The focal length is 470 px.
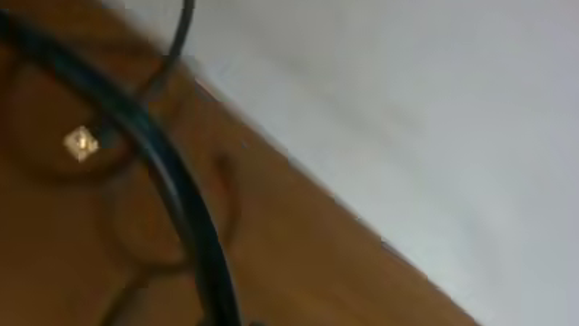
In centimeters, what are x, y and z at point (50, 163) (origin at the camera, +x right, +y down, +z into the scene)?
(-25.4, 0.1, 47.7)

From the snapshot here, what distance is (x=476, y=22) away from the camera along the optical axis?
1.209ft

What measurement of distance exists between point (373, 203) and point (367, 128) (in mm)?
118

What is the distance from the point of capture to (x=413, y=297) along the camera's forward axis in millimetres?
616

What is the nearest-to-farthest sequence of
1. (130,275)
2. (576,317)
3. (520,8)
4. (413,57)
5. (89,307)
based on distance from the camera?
(520,8) < (413,57) < (89,307) < (130,275) < (576,317)

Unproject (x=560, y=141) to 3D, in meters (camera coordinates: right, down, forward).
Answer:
(0.218, -0.017, 0.403)

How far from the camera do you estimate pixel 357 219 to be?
2.013ft

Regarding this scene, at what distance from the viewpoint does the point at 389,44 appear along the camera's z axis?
415mm

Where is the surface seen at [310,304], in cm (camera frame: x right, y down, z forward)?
(2.3, 16.5, 54.8)

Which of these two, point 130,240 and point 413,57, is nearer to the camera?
point 413,57

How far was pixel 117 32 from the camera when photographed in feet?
1.889

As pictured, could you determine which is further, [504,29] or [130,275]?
[130,275]

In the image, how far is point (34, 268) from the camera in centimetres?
43.1

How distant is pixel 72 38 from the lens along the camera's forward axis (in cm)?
54.6

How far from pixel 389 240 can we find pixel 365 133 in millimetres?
179

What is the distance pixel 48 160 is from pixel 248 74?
233 millimetres

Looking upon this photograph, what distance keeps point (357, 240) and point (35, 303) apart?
37.9 cm

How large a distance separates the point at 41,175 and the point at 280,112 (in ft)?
0.871

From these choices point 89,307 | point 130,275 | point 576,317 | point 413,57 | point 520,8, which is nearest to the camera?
point 520,8

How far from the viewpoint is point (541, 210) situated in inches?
18.11

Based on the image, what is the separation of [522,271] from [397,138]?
0.207 meters

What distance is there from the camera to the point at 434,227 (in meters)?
0.552

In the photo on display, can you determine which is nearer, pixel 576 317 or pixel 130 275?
pixel 130 275
